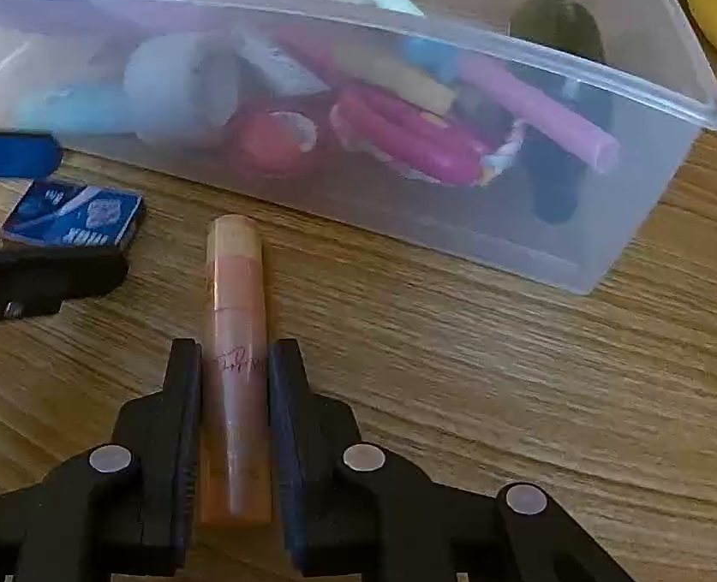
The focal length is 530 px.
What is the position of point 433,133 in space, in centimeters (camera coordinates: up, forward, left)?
(3.6, 12.0, -1.9)

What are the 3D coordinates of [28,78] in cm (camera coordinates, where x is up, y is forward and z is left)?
(7.1, 14.1, 10.8)

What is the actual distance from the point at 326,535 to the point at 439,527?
1.6 centimetres

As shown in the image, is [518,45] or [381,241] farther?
[381,241]

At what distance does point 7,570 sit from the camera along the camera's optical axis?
0.194ft

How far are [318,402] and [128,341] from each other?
0.066 meters

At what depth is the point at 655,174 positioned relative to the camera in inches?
4.23

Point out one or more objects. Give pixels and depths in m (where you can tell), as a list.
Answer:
- peach lip-gloss tube (235, 336): 0.125 m
- clear bin (659, 174)
- wooden table (582, 430): 0.129 m

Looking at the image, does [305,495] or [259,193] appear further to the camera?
[259,193]

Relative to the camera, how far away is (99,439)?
120mm

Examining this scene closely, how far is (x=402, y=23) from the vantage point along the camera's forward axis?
0.321 ft

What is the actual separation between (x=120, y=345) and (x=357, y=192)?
0.079 meters

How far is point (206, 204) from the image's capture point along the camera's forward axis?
0.541 feet

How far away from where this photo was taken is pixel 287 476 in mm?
85

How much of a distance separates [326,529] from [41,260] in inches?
3.68

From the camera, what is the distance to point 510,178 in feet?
0.409

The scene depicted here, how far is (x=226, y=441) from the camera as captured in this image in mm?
110

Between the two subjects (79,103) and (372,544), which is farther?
(79,103)
